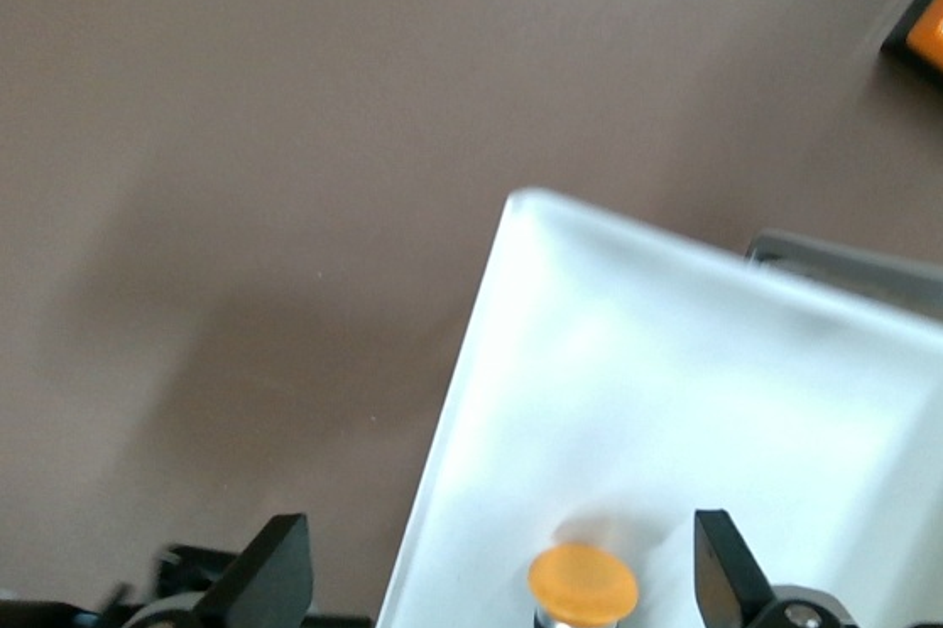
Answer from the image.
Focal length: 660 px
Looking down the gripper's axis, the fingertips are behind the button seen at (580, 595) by 4.7 cm.
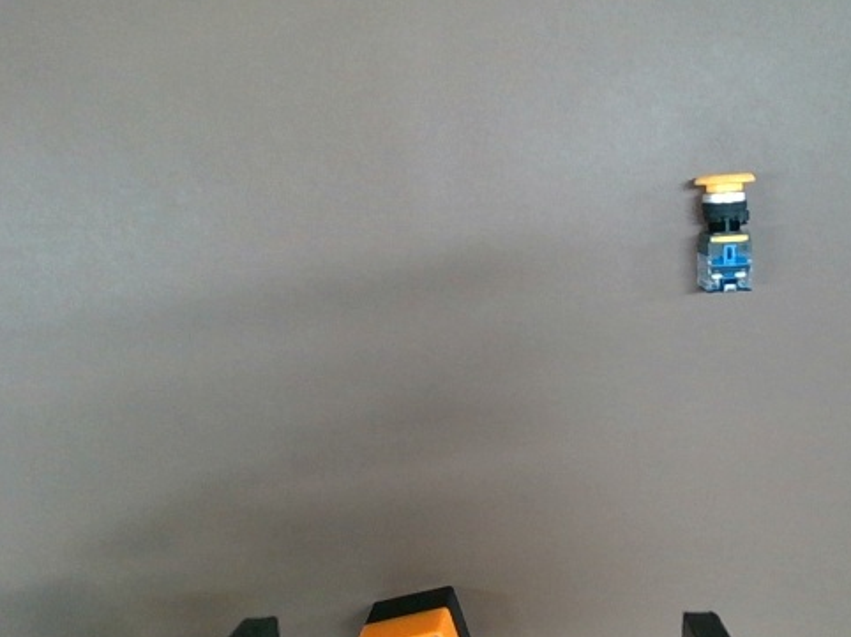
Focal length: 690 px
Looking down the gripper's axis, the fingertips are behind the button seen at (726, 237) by 30.3 cm.
